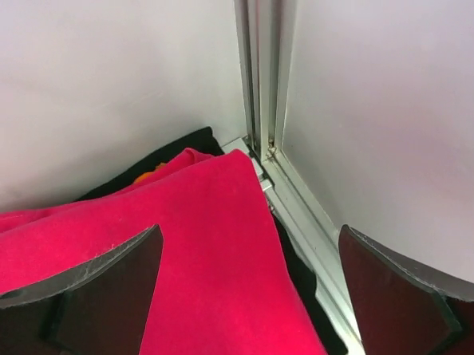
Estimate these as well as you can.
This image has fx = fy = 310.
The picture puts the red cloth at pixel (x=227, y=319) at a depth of 209 mm.
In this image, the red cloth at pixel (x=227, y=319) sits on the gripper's left.
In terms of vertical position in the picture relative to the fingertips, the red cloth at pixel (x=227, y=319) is further down.
